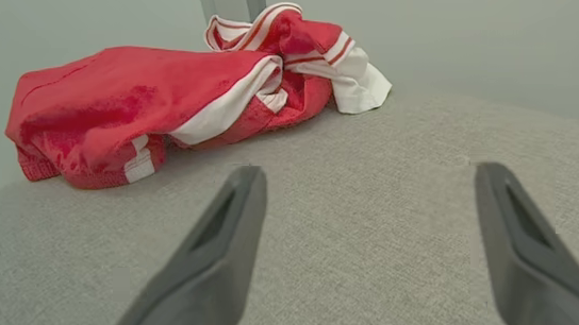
Tell me how far it is between the surface at column 116, row 188 and the surface at column 480, row 50. (Unit: millimeters)
Answer: Approximately 531 millimeters.
In three-dimensional space, how far apart are the surface at column 426, row 278 and the surface at column 275, row 321? (Unit: millimeters)
Answer: Approximately 79 millimeters.
How far is the surface at column 480, row 50 beyond the surface at column 426, row 278 as seen from the camera? (Unit: millimeters)
Answer: Approximately 450 millimeters.
So how far away from us is the surface at column 275, row 321 in this picture? (Unit: millimeters)
Answer: Approximately 268 millimeters.
the surface at column 116, row 188 vs the surface at column 321, row 192, which is further away
Answer: The surface at column 116, row 188.
Which one is farther, camera-wise: the surface at column 150, row 71 or the surface at column 379, row 221?
Answer: The surface at column 150, row 71.
How long would a straight line from the surface at column 379, row 221 to the surface at column 150, row 71 be? (Unit: millimeters)
Answer: Approximately 220 millimeters.
